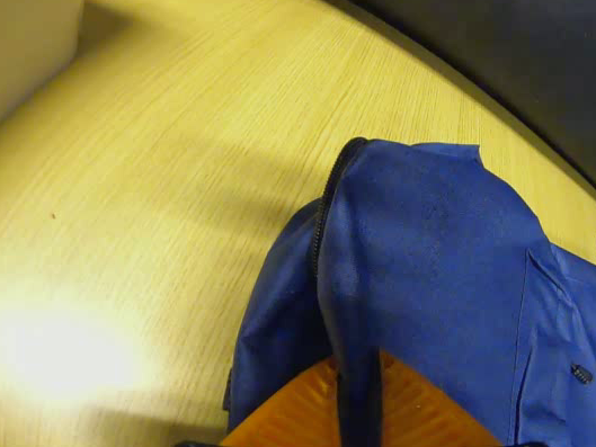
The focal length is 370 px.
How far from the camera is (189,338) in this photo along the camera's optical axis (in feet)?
0.558

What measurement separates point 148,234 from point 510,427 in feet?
0.821

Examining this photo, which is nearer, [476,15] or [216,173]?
[216,173]

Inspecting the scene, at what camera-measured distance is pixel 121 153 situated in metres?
0.192

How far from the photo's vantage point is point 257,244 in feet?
0.664

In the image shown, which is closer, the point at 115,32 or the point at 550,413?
the point at 550,413

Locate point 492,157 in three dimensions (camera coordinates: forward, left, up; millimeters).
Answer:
(322, -195, 76)

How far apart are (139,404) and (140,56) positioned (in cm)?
24.4

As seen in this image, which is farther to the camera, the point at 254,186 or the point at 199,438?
the point at 254,186

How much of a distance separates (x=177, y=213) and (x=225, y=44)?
6.26 inches

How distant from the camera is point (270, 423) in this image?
0.319 ft

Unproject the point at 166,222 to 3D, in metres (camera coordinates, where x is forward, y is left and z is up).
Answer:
(0.189, 0.072, 0.000)

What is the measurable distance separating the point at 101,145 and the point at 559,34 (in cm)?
39.5

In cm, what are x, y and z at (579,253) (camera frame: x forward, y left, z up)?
(33.1, -32.7, -4.8)

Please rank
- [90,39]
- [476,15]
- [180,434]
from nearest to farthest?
[180,434]
[90,39]
[476,15]

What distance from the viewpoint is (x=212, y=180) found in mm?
208

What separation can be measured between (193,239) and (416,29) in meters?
0.317

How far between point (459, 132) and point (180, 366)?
0.320 metres

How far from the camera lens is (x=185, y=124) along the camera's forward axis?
8.43 inches

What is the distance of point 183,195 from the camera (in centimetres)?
19.8

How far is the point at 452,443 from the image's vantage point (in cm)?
7.8

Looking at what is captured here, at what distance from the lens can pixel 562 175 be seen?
14.86 inches

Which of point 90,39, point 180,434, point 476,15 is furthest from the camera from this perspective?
point 476,15
